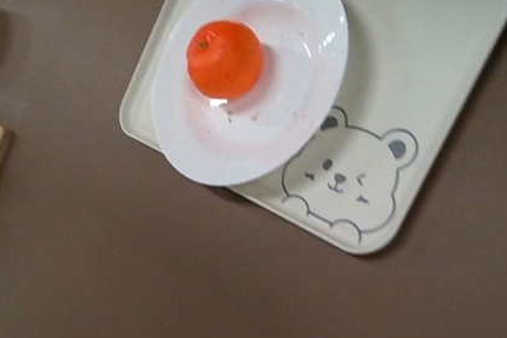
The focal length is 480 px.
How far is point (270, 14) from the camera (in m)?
0.490
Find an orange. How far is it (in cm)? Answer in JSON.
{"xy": [223, 52], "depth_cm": 44.3}
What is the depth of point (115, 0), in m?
0.642
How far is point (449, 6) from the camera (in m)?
0.386
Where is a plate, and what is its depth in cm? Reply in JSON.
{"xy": [218, 141], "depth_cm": 50.2}
